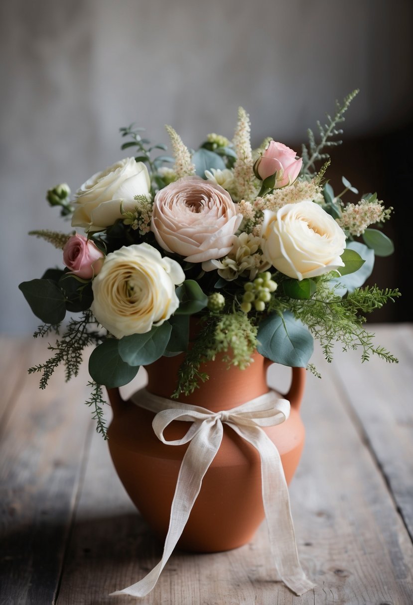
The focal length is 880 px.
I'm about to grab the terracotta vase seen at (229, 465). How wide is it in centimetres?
17.8cm
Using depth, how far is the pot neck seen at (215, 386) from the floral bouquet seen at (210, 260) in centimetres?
12.8cm
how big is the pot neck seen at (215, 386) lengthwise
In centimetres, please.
11.0cm
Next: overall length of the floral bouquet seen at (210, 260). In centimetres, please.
32.6cm
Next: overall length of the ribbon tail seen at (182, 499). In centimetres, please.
16.8cm
